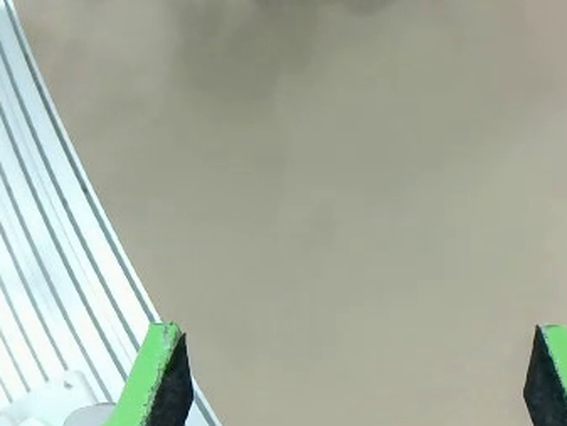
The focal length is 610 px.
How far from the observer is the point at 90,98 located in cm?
55.1

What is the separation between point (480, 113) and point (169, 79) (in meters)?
0.283

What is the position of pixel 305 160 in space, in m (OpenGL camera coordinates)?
(0.018, 0.044, -0.520)

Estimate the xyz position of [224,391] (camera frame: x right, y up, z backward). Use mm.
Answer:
(-51, -149, -495)

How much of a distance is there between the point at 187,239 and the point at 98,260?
8.01 inches

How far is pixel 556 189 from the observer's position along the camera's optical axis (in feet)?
1.620

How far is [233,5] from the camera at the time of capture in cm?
55.2

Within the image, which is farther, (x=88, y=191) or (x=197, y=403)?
(x=88, y=191)

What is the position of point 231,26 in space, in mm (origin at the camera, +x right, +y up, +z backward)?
(-50, 173, -548)

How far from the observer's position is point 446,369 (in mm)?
480

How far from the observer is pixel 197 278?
513mm

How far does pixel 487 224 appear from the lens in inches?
19.50

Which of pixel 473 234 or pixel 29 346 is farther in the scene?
pixel 29 346

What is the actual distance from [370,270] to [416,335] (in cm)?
6.6

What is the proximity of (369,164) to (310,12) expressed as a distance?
0.506ft

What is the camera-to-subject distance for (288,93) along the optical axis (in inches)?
20.92

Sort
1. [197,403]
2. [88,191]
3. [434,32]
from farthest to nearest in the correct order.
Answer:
1. [88,191]
2. [197,403]
3. [434,32]

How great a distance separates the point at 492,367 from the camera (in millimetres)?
476

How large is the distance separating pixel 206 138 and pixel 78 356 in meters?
0.310

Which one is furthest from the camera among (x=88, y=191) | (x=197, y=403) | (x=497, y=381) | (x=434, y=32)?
(x=88, y=191)

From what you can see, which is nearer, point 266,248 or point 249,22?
point 266,248

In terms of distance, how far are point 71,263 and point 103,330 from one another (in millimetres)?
86

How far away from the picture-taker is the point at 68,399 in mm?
641
